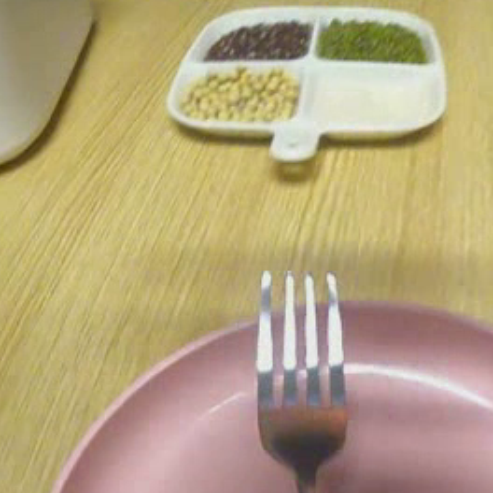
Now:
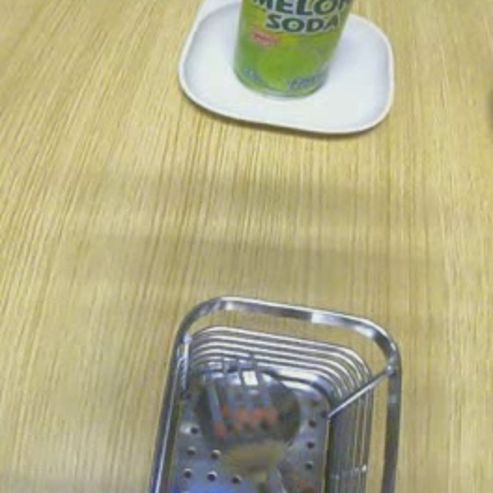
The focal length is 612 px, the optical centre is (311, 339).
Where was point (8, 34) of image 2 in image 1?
out of view
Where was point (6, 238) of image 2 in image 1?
out of view
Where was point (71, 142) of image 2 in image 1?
out of view
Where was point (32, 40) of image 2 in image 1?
out of view
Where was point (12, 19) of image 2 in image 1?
out of view
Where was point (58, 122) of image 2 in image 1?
out of view
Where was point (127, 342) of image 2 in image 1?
out of view
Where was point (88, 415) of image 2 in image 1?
out of view
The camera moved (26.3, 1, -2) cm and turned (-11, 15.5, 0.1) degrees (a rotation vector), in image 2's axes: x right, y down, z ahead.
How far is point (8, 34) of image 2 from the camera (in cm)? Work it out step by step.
Match in image 1: out of view, so can't triangulate
Estimated depth ~ 35.0 cm
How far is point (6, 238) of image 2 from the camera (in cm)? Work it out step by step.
Match in image 1: out of view, so can't triangulate
Estimated depth ~ 29.4 cm
